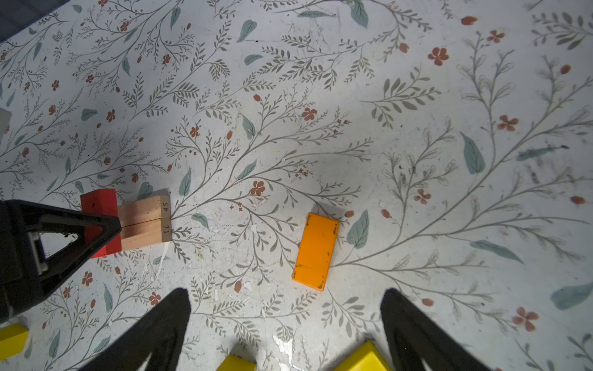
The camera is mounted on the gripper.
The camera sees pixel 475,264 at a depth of sixteen centimetres.
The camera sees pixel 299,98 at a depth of twenty-two centimetres.
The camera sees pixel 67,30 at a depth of thirty-five centimetres.
